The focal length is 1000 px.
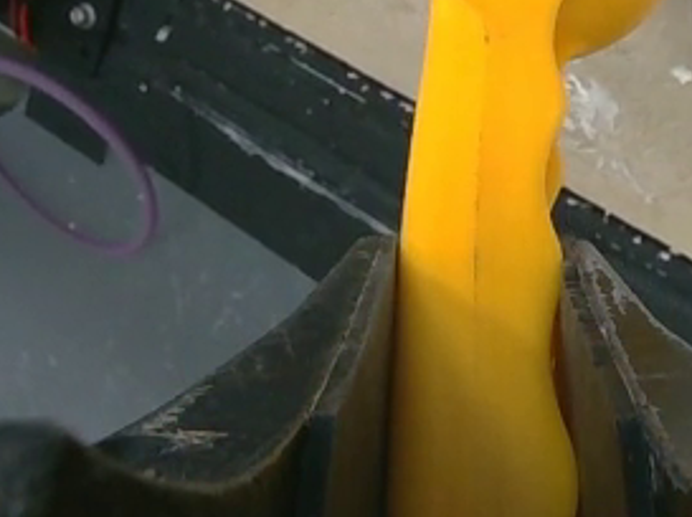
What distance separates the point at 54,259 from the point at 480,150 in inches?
21.27

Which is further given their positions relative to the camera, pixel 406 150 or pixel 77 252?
pixel 77 252

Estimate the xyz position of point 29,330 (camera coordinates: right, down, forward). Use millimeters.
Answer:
(-197, 43, 670)

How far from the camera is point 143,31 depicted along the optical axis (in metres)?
0.553

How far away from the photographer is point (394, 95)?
479 mm

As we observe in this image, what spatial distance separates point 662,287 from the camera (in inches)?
16.87

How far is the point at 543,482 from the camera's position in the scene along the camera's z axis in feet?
0.381

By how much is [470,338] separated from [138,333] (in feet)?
1.679

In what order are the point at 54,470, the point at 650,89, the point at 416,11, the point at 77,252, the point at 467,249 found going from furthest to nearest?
the point at 77,252
the point at 416,11
the point at 650,89
the point at 467,249
the point at 54,470

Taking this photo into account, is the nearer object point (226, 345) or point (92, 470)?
point (92, 470)

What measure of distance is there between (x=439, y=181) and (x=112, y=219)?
489 millimetres

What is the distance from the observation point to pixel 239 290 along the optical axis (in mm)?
562

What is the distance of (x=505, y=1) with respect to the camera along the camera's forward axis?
0.146 m

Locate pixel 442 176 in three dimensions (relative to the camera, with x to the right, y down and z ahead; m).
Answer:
(0.013, -0.011, 0.134)

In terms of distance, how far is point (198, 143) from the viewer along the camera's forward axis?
54.9cm

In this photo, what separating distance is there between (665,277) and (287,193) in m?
0.199

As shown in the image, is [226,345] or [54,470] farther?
[226,345]

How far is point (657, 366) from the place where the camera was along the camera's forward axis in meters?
0.092

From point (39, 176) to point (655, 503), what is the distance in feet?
1.986

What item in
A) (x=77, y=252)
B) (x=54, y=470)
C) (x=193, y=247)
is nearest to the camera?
(x=54, y=470)

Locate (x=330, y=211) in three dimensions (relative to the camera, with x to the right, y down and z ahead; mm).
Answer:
(-7, -24, 512)

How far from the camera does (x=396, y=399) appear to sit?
12.3 cm

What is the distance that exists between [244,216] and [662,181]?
228mm
